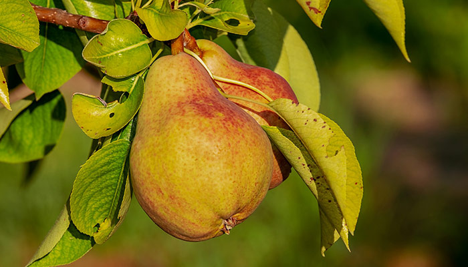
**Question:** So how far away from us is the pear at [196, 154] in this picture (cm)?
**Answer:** Approx. 40.2 cm.

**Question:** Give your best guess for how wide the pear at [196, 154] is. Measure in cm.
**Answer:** Approx. 6.9 cm.

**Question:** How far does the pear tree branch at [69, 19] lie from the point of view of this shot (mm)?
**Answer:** Approx. 461 mm.

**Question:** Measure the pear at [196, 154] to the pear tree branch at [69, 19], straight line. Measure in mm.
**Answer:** Approx. 118 mm.

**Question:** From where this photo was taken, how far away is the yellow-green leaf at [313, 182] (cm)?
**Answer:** Approx. 44.3 cm.

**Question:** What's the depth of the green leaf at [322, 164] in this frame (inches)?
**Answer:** Approx. 16.6 in.

